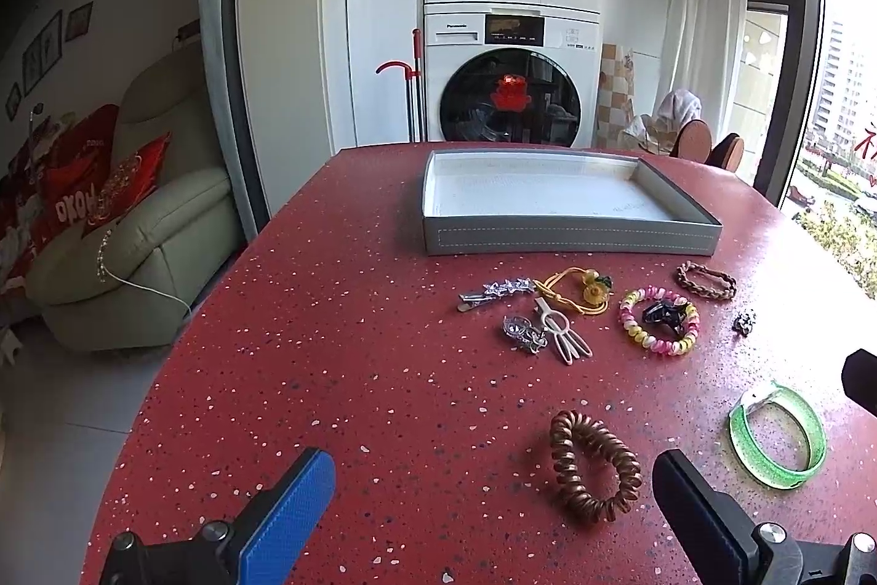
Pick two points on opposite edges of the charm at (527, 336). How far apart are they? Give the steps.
Actual span ≈ 3.2 cm
Edge pixels: (504, 318), (542, 347)
Apparent span = √((542 − 504)² + (347 − 318)²) = 48 px
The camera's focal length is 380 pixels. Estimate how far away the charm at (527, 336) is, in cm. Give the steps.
Distance from the camera = focal length × actual span / apparent span = 380 × 3.2 / 48 = 25.3 cm
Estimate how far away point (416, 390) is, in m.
0.215
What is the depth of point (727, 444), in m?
0.187
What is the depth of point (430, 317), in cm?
26.0
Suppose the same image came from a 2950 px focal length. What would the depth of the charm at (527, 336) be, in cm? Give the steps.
Distance from the camera = focal length × actual span / apparent span = 2950 × 3.2 / 48 = 196.7 cm
